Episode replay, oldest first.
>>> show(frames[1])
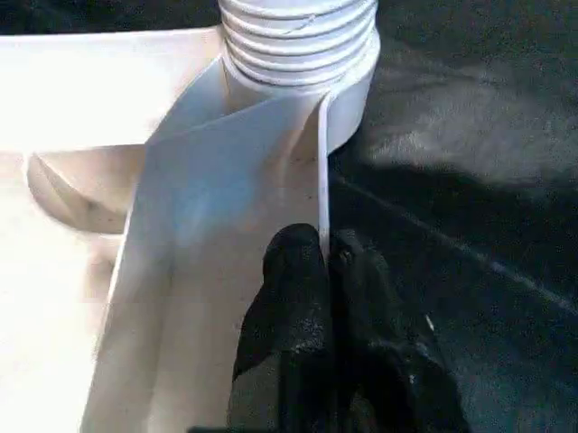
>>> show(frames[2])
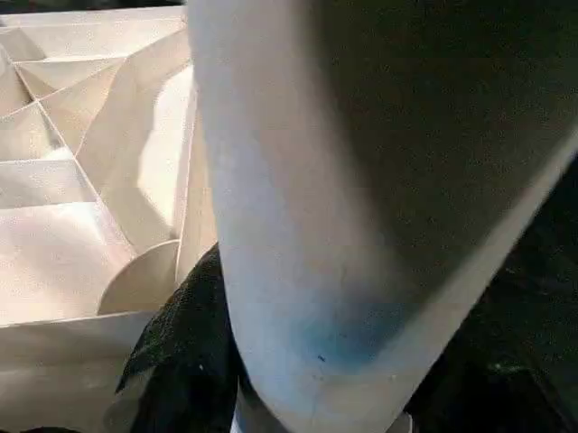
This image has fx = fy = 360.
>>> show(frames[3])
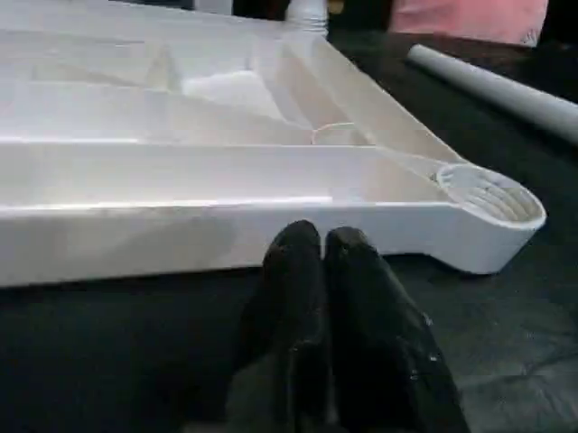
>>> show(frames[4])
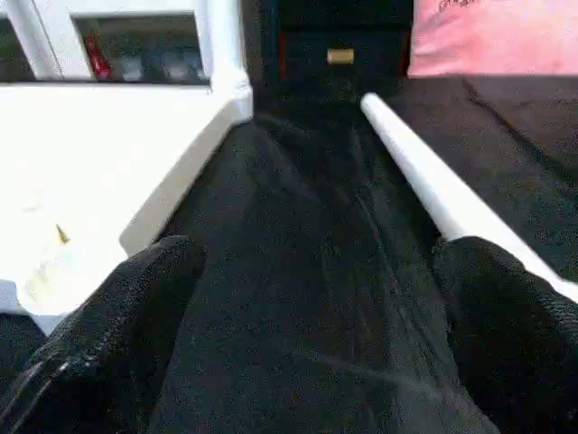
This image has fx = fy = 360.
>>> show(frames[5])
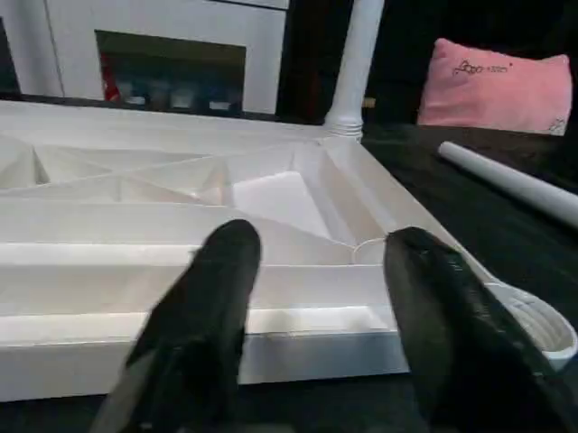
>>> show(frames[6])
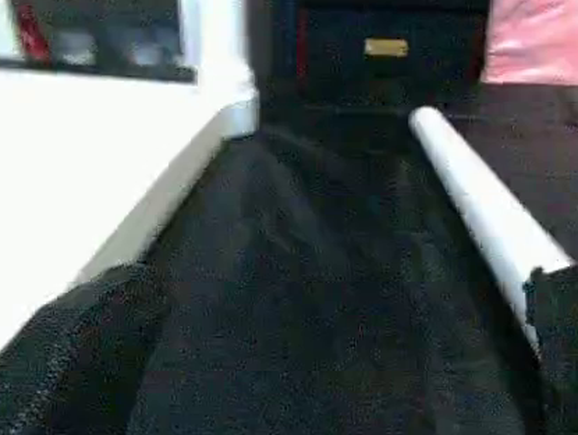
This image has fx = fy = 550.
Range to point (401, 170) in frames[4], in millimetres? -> Looks like 355 mm.
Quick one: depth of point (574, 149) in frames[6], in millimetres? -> Roughly 507 mm.
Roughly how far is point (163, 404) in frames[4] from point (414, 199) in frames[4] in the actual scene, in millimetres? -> Roughly 252 mm in a straight line.
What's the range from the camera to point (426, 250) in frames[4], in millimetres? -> Close to 259 mm.
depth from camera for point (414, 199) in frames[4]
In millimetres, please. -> Roughly 320 mm.
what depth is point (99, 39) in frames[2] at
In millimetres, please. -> 494 mm or so.
